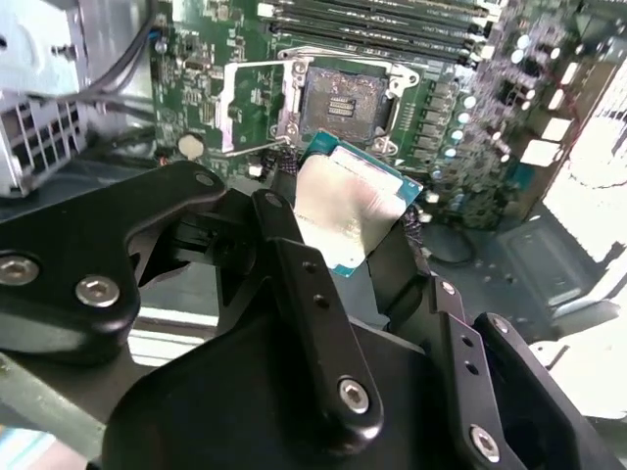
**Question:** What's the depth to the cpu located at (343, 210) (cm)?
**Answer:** Approx. 15 cm

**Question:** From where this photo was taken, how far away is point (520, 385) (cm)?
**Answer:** Approx. 10 cm

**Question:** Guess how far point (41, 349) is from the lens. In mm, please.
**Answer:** Approx. 57 mm

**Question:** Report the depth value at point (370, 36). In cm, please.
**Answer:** Approx. 27 cm

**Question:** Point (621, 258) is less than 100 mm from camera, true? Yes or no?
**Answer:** No

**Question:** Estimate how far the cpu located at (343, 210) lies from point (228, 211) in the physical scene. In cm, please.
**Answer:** Approx. 6 cm

